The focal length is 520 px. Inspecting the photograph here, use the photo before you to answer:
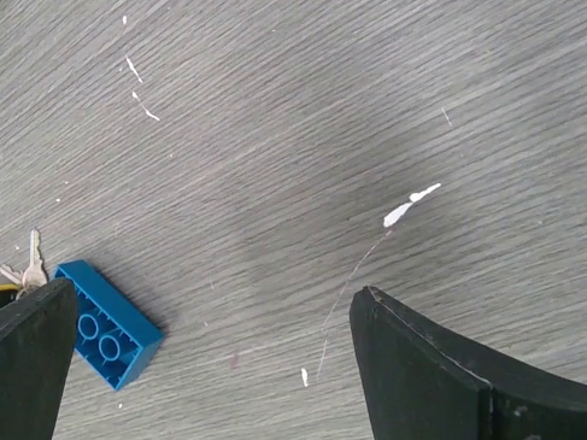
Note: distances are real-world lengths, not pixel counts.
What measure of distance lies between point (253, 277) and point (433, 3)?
0.134 metres

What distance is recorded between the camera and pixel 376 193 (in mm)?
221

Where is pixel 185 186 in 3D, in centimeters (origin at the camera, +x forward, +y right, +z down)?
(25.0, -5.3, -1.6)

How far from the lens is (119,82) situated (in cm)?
25.8

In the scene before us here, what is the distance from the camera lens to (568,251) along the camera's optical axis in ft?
0.659

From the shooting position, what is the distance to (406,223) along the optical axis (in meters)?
0.218

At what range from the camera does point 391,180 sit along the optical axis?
0.219 metres

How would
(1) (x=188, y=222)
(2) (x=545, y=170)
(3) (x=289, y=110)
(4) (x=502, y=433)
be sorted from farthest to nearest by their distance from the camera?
1. (1) (x=188, y=222)
2. (3) (x=289, y=110)
3. (2) (x=545, y=170)
4. (4) (x=502, y=433)

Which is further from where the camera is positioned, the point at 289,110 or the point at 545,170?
the point at 289,110

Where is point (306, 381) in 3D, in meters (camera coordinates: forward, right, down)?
(0.237, 0.005, 0.073)

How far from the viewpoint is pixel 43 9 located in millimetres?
270

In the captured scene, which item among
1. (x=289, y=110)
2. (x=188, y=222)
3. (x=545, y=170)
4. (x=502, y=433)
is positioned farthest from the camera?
(x=188, y=222)

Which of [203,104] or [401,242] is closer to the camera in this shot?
[401,242]

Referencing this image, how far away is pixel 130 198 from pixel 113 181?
0.014 metres

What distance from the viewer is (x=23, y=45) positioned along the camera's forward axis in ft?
0.906

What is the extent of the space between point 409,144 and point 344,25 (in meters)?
0.056

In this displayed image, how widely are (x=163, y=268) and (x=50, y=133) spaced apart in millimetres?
102

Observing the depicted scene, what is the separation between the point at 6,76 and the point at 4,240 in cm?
9.6

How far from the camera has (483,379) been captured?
8.5 centimetres

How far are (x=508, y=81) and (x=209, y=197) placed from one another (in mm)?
131

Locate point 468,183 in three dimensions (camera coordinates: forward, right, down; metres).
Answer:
(0.210, 0.066, -0.014)

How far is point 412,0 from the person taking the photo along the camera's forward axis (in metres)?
0.211

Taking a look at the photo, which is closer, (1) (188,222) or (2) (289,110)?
(2) (289,110)
